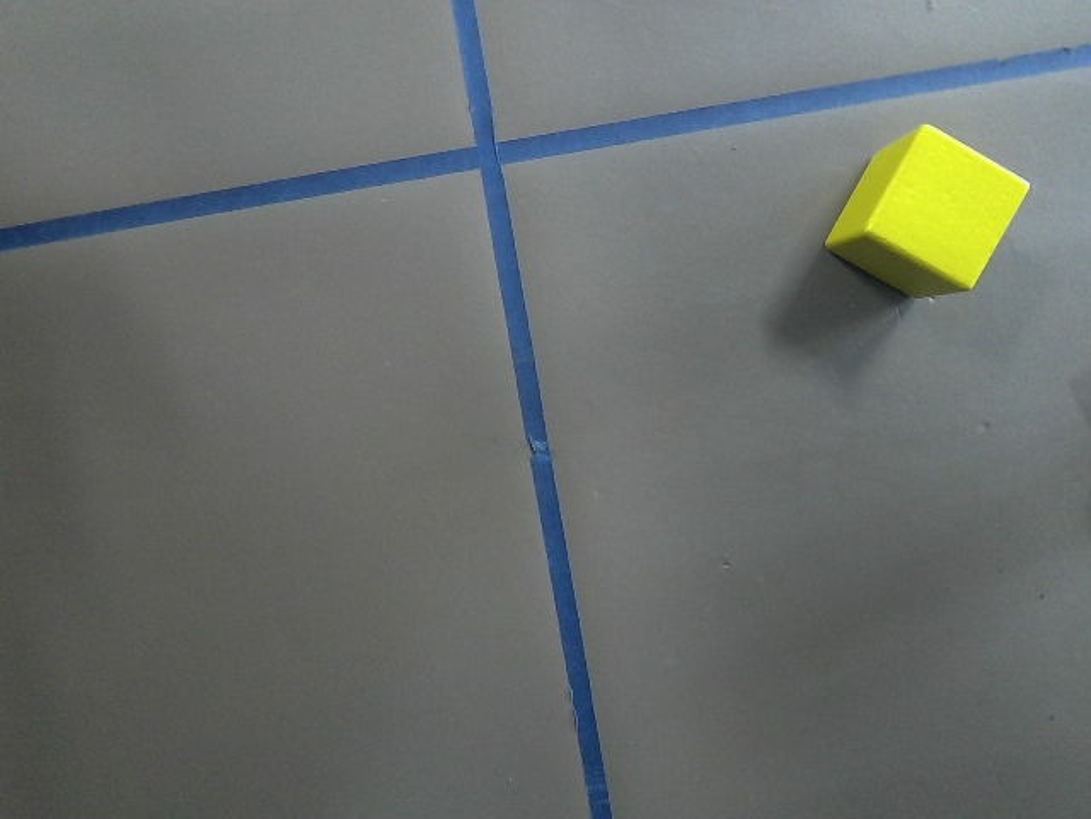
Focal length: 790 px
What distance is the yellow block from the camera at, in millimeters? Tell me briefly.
The distance between the lens and the yellow block is 312 millimeters.
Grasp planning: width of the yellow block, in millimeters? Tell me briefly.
From the image, the width of the yellow block is estimated at 65 millimeters.
